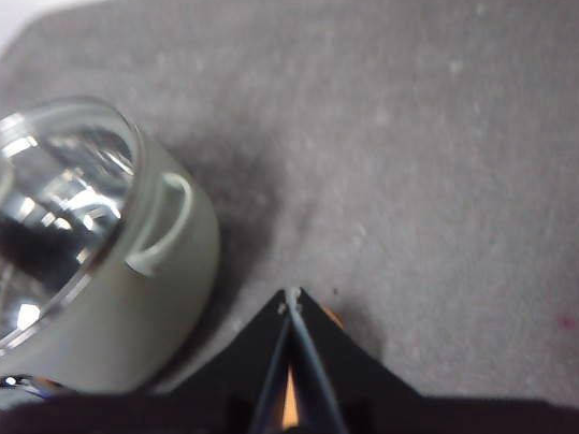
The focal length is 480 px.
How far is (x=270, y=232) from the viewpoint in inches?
17.51

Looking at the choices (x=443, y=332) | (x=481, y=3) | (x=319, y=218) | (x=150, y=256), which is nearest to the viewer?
(x=150, y=256)

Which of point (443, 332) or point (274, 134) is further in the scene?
point (274, 134)

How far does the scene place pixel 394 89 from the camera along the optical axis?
0.481 metres

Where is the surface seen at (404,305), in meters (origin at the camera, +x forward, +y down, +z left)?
(0.362, 0.066, -0.086)

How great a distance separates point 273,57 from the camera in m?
0.585

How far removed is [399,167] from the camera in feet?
1.408

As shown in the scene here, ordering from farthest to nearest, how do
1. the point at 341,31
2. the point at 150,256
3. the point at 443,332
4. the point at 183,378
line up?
the point at 341,31
the point at 183,378
the point at 443,332
the point at 150,256

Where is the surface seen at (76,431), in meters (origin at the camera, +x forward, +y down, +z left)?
(0.053, 0.023, 0.023)

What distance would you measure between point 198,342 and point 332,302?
12.0 cm

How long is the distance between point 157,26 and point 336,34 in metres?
0.324

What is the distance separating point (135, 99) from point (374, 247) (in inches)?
16.40

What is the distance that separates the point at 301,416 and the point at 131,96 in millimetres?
627

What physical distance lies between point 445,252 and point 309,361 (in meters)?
0.298

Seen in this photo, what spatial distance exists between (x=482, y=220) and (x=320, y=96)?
0.227m

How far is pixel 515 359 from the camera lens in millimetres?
316

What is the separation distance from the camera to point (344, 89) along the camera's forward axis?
1.667 feet

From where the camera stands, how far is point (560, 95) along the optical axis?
1.328 ft

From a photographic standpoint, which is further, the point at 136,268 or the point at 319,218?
the point at 319,218

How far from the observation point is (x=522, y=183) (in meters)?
0.377

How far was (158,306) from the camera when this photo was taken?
35.0 cm

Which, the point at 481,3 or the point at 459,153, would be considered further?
the point at 481,3

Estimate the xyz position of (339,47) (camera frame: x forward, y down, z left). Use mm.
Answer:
(547, -192, -57)
